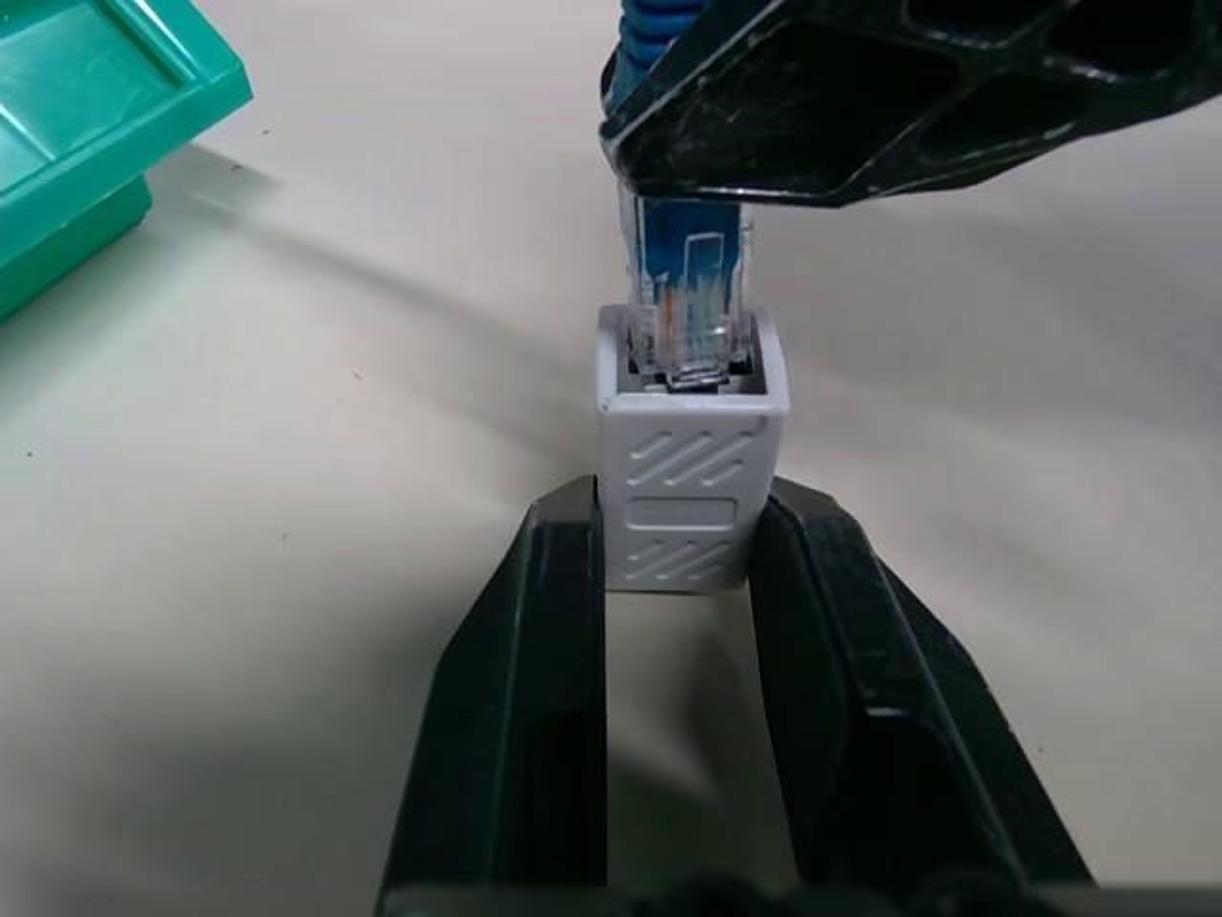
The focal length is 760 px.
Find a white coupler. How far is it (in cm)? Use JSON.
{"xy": [692, 461], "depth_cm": 8.3}
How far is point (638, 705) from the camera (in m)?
0.09
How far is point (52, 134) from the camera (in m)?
0.11
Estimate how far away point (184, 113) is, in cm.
12.8
